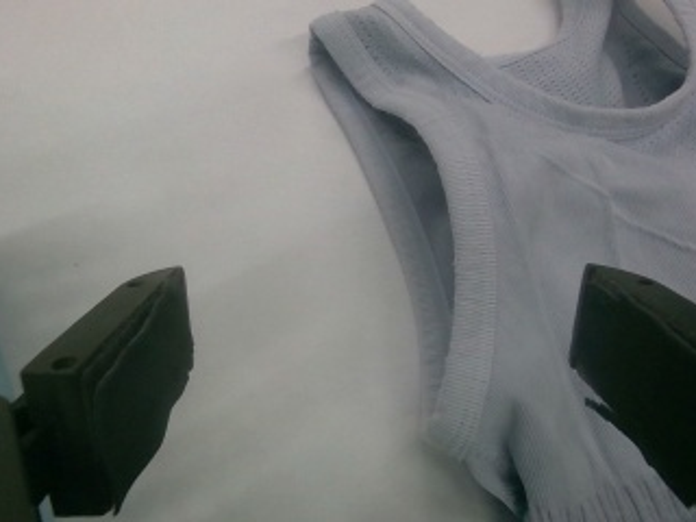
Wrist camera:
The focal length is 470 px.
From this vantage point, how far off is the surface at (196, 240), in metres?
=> 0.183 metres
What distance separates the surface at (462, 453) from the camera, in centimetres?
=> 15.6 centimetres
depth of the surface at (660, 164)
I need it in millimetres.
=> 234 millimetres
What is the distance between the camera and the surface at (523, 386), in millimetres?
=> 161 millimetres
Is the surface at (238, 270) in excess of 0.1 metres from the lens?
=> Yes
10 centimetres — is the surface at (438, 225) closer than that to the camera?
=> No
